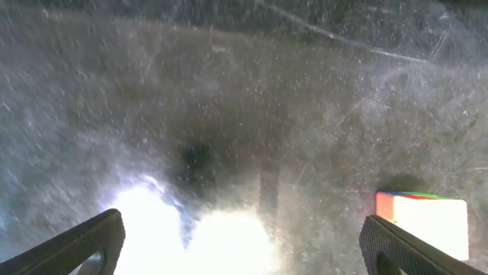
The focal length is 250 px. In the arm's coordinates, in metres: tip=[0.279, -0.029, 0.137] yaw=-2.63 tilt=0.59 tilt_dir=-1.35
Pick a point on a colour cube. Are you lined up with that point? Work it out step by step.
Colour cube: at (421, 222)
Where the gripper would land: (217, 182)
Offset right in the picture ≈ 0.170 m
Offset up in the picture ≈ -0.030 m
Picture right, in the arm's axes = (cos(yaw), sin(yaw)) = (cos(-2.63), sin(-2.63)) = (-0.872, -0.490)
Picture up, in the arm's axes = (-sin(yaw), cos(yaw)) = (0.490, -0.872)
Move = offset right × picture right + offset up × picture up = 0.170 × (-0.872, -0.490) + (-0.030) × (0.490, -0.872) = (-0.163, -0.057) m
New position = tip + move = (0.279, -0.029) + (-0.163, -0.057) = (0.116, -0.086) m
Length of the move = √((-0.163)² + (-0.057)²) = 0.173 m
Lined up (within 0.02 m)? 0.173 ≥ 0.02, so no
